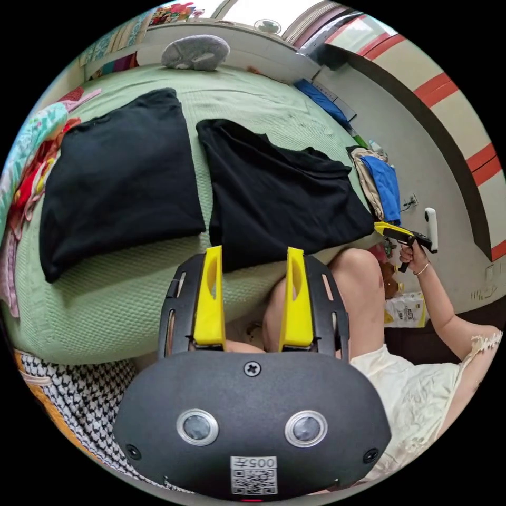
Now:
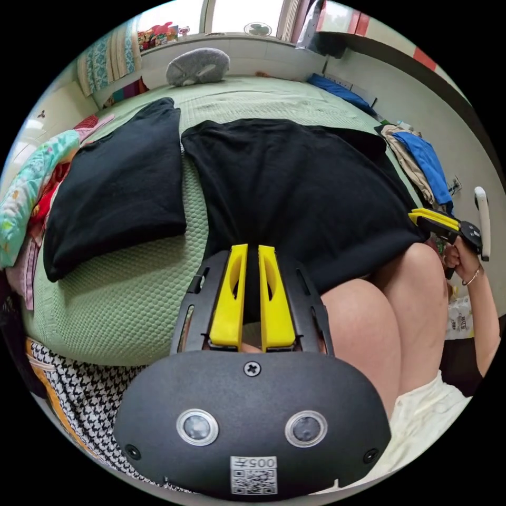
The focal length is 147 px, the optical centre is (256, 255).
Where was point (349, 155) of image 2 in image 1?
[320, 178]
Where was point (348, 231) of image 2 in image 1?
[311, 240]
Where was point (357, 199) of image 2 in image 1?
[320, 217]
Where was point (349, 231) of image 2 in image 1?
[312, 241]
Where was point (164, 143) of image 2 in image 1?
[180, 149]
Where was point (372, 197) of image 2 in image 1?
[331, 216]
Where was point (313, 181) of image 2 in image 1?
[292, 201]
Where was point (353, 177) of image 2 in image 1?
[320, 199]
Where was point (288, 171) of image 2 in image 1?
[275, 191]
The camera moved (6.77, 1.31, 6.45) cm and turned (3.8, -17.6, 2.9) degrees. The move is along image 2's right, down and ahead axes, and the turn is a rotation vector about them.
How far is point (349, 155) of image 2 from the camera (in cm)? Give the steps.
In image 1: (320, 178)
Lens distortion: too large to triangulate
Depth ≈ 23.6 cm
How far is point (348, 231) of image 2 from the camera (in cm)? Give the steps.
In image 1: (311, 240)
Lens distortion: too large to triangulate
Depth ≈ 17.6 cm
